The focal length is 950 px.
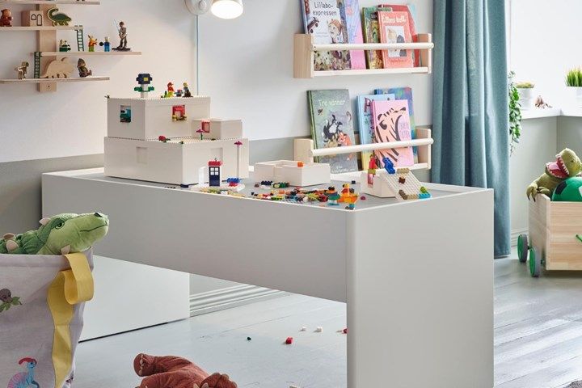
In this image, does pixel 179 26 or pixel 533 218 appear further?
pixel 533 218

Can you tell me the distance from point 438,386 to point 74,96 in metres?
1.51

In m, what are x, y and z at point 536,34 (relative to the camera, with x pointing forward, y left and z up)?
(5.18, -1.34, 0.87)

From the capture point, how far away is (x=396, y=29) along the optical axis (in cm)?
408

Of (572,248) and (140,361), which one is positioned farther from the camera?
(572,248)

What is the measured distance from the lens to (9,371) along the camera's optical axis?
220 centimetres

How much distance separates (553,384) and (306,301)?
1.22 m

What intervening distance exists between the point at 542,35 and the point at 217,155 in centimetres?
282

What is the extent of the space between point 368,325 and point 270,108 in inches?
60.0

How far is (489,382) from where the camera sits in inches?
107

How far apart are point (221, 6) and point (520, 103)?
7.39 feet

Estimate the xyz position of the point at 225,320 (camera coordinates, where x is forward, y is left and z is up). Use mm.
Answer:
(3533, 245, -471)

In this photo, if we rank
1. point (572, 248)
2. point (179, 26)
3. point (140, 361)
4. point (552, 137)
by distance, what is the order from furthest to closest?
point (552, 137)
point (572, 248)
point (179, 26)
point (140, 361)

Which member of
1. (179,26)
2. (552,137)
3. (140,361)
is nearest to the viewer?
(140,361)

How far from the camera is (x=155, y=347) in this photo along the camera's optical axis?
10.5 ft

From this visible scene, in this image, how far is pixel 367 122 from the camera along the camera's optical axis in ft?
13.2

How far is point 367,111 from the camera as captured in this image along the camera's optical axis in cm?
402

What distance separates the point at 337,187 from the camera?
2.86 m

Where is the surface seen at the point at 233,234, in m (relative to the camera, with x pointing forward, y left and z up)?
(2.60, 0.16, -0.11)

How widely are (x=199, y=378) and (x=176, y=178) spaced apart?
0.73 metres

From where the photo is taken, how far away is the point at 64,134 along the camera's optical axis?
3148mm

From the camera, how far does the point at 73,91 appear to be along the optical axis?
124 inches

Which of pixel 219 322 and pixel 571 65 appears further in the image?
pixel 571 65
